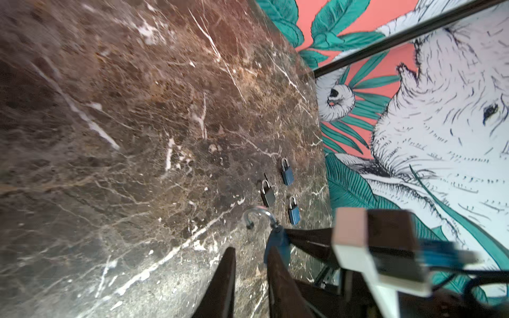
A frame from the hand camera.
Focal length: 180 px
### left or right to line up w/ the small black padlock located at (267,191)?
right

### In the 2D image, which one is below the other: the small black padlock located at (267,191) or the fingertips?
the fingertips

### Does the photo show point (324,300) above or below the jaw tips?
below

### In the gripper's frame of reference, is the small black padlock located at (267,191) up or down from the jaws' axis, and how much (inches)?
down by 5.6in

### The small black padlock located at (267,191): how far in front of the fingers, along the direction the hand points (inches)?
approx. 9.2in

